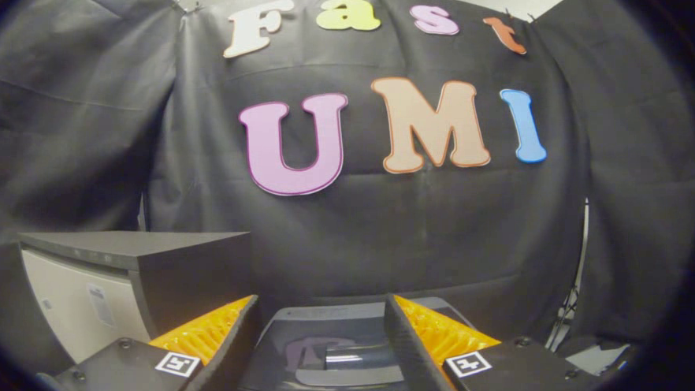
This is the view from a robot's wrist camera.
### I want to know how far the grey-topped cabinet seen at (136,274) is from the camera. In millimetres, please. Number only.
164

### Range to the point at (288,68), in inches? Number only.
26.1

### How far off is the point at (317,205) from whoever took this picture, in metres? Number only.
0.640

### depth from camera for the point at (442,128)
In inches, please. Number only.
25.7

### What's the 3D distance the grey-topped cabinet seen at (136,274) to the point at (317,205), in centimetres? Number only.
49.2

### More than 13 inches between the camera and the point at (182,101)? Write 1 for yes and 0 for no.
1

